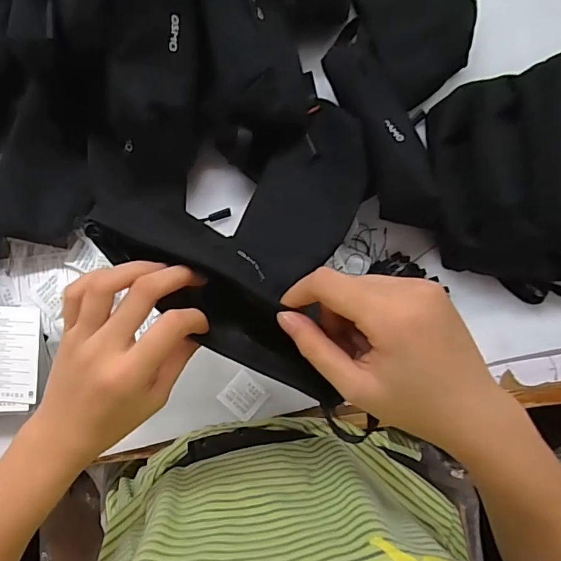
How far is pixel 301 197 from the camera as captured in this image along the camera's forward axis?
0.447 metres

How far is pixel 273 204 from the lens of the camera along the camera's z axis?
0.450 m

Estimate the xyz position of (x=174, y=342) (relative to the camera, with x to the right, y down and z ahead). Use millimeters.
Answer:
(-59, 35, 241)

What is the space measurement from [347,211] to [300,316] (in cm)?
19.7

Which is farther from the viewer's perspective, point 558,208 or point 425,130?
point 425,130

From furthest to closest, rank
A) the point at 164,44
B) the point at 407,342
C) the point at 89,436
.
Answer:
the point at 164,44 > the point at 89,436 > the point at 407,342

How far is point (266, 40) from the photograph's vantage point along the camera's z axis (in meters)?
0.421

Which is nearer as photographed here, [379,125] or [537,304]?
[379,125]

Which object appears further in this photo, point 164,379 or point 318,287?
point 164,379

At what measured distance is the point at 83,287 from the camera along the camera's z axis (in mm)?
238

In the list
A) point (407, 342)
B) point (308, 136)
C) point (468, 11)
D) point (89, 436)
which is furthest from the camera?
point (468, 11)

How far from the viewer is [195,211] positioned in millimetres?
472

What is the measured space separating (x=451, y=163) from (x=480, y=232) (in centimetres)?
7.2

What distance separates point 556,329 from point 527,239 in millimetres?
115

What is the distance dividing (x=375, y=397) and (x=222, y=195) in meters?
0.308

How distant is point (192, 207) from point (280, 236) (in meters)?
0.101

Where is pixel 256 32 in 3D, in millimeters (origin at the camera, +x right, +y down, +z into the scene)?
(-25, -204, 413)

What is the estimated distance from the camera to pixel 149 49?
395 millimetres

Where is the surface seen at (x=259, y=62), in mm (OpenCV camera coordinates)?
(-21, -179, 410)

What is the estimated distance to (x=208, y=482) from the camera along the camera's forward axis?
31.9cm

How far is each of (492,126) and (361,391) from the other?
332 mm

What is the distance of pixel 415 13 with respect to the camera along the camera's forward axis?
50.5 centimetres

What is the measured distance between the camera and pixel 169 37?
40.7 centimetres
